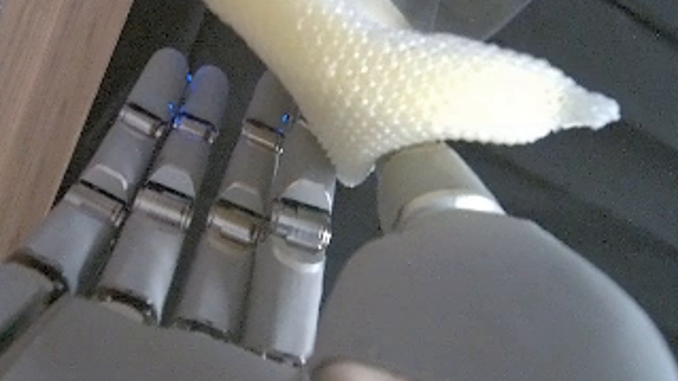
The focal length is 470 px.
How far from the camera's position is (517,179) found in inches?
24.54

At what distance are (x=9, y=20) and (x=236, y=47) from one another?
10.74 inches

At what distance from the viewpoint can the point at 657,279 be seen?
68.4 centimetres

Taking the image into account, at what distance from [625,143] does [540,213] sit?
4.30 inches

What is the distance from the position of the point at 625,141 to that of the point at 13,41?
632mm

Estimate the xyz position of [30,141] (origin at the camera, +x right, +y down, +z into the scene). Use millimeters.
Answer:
(-301, -45, 411)

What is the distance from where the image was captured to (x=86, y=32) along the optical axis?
1.388ft

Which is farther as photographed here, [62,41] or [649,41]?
[649,41]

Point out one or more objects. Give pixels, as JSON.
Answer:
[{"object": "sponge", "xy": [387, 47]}]

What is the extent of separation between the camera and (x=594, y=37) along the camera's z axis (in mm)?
577

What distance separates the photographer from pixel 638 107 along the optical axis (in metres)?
0.61

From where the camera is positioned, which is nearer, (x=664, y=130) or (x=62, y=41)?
(x=62, y=41)

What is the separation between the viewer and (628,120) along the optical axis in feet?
2.00

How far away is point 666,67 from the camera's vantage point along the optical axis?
595 mm

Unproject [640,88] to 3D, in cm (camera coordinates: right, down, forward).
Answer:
(31.4, -9.9, 60.0)

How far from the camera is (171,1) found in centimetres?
51.4

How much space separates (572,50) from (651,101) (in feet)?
0.34
